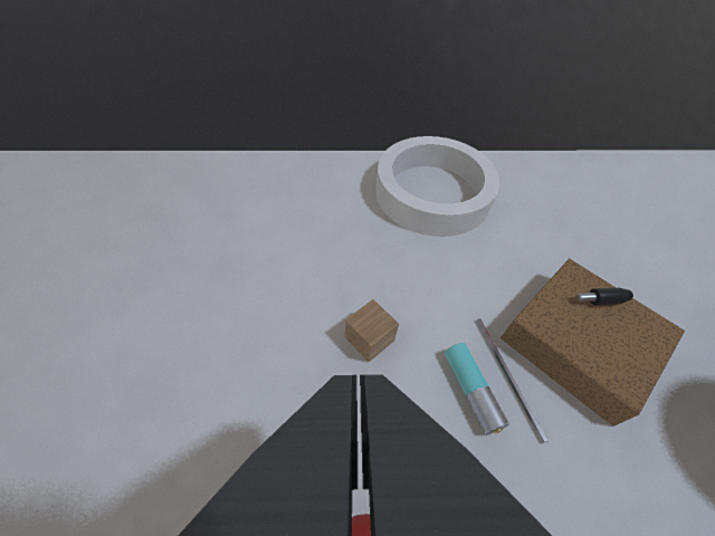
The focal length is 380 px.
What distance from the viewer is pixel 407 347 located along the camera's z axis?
9.40 inches

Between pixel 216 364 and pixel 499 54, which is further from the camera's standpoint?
pixel 499 54

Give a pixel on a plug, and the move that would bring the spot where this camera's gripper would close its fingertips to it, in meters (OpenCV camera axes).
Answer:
(606, 296), offset (0.149, -0.025, 0.099)

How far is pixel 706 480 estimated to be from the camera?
0.199 m

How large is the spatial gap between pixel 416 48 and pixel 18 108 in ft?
7.206

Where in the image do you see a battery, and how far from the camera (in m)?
[476,389], 0.210 m

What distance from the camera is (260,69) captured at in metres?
2.156

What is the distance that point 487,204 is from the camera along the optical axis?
0.288m

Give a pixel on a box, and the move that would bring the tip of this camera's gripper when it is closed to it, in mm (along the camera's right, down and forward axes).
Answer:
[594,344], offset (137, 2, 90)

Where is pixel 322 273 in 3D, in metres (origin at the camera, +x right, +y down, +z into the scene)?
(-0.025, 0.004, 0.272)

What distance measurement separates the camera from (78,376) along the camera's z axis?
219 millimetres

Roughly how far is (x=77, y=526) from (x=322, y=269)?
18.7cm

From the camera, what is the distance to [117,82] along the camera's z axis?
201.3 centimetres

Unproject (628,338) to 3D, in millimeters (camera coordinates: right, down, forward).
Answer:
(159, 42, 221)

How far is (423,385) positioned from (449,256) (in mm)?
105

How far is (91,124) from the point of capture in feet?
5.815

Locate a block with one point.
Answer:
[371, 329]

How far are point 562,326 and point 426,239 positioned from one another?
114mm

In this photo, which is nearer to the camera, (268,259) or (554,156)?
(268,259)

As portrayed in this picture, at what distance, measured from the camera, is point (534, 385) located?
0.227 m

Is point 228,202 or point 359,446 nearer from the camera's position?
point 359,446
